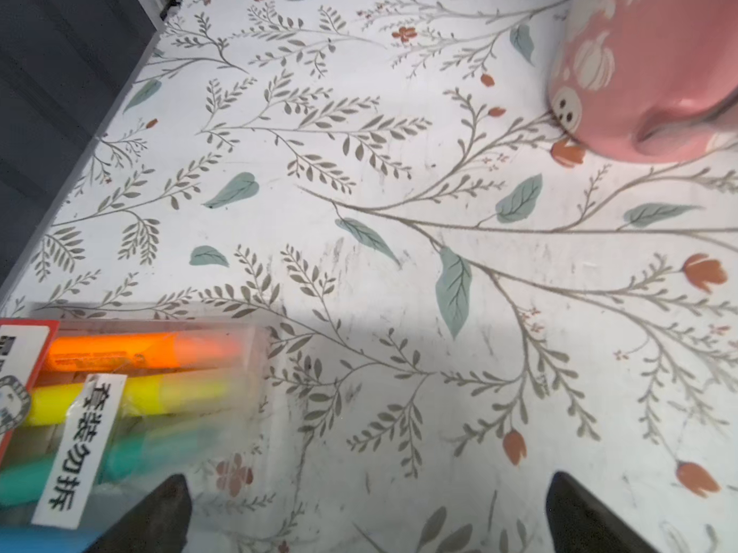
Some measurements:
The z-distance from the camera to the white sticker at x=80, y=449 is 5.2 in.
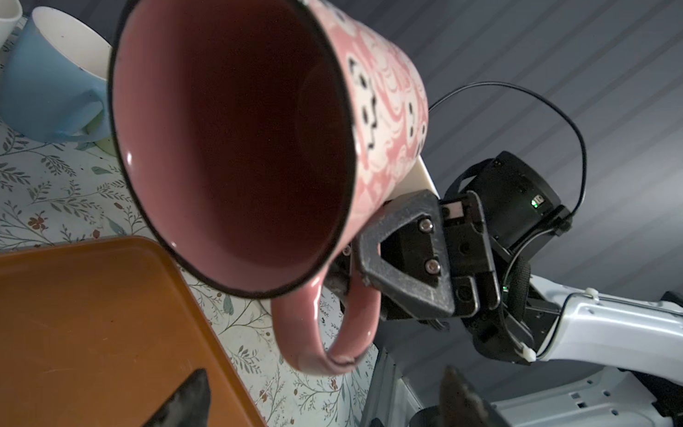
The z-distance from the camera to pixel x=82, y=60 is 12.6 in.
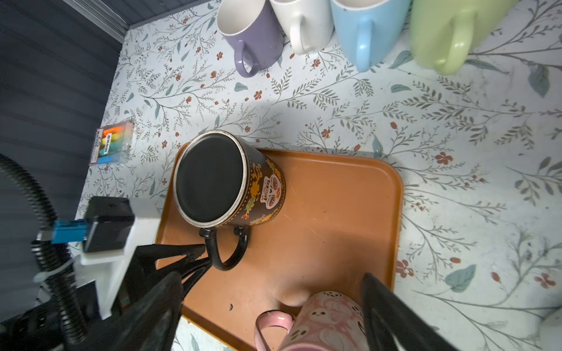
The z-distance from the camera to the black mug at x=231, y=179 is 8.1 in.
